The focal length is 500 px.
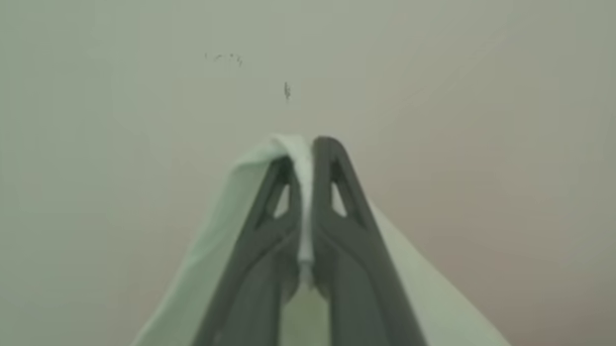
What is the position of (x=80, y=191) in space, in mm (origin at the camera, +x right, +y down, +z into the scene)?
(-121, 9, 258)

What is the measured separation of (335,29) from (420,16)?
0.054 meters

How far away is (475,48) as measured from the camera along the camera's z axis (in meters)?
0.300

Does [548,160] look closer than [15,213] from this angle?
No

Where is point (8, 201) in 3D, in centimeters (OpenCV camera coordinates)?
(-15.5, 1.5, 24.9)

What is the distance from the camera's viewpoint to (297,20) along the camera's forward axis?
0.264 metres

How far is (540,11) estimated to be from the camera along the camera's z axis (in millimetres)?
306

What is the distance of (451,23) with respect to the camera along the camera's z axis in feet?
0.954

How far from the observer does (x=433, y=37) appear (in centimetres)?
29.0

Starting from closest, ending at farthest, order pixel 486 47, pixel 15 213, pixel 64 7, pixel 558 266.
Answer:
1. pixel 64 7
2. pixel 15 213
3. pixel 486 47
4. pixel 558 266

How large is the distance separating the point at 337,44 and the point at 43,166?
17.1 cm

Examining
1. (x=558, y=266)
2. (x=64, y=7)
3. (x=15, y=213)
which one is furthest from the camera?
(x=558, y=266)

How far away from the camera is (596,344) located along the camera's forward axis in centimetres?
40.8

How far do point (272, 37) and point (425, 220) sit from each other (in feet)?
0.512

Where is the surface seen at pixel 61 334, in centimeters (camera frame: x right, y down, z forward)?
(-13.9, 9.1, 27.7)

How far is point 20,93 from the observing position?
23.6cm

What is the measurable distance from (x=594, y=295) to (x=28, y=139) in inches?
16.24

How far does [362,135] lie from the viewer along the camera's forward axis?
295 mm

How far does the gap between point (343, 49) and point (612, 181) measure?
23.6cm

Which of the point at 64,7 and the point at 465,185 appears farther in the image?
the point at 465,185

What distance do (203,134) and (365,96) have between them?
9.7 cm

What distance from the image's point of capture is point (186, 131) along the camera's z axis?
264 millimetres
